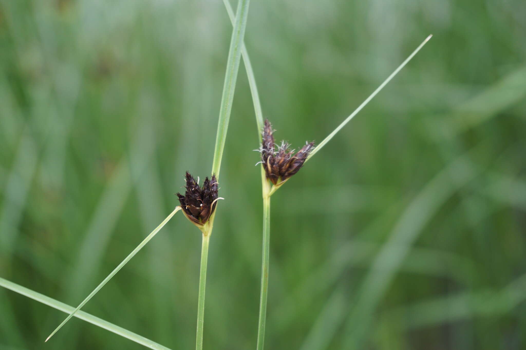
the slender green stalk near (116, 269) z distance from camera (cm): 18
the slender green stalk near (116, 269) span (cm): 6
